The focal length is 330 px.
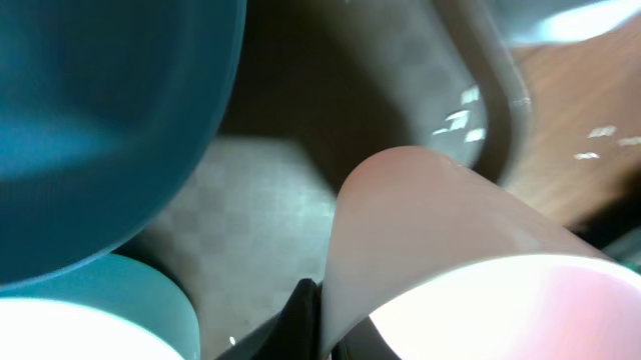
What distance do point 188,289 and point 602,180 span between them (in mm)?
239

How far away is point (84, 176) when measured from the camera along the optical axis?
13.5 cm

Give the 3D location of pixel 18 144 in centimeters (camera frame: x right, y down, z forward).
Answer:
(-12.6, -1.5, 13.3)

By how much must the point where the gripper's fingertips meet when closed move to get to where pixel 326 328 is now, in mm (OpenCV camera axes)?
(2, -3, -27)

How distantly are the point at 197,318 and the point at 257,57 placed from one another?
144 millimetres

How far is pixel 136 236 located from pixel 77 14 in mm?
97

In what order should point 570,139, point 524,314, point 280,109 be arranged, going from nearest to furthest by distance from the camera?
point 524,314 < point 280,109 < point 570,139

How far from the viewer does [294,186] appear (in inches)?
6.21

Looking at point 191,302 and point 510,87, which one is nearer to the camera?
point 510,87

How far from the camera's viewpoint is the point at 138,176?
126 millimetres

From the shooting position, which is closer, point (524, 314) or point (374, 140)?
point (524, 314)

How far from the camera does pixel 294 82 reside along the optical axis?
13.9 cm

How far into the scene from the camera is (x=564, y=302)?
8.5 centimetres

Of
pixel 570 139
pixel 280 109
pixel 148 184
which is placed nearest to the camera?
pixel 148 184

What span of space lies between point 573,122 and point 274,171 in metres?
0.155

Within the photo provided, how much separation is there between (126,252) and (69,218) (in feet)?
0.138

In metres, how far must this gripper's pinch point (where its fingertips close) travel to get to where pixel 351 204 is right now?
0.030

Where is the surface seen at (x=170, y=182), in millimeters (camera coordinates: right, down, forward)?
(-50, 1, 108)

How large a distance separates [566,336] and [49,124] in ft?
0.638

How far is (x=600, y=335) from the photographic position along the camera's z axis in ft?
0.261

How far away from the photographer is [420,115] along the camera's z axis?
15.1 centimetres

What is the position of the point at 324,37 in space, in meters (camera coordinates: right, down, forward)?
(0.000, -0.059, 0.133)

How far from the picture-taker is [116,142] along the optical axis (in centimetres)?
13.6

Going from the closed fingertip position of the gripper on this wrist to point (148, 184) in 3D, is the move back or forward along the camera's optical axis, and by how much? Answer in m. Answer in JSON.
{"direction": "forward", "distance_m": 0.022}

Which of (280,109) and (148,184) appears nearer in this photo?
(148,184)

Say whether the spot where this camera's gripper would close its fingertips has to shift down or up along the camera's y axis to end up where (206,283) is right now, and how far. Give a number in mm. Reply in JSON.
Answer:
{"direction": "down", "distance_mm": 22}

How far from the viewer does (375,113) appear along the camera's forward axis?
149mm
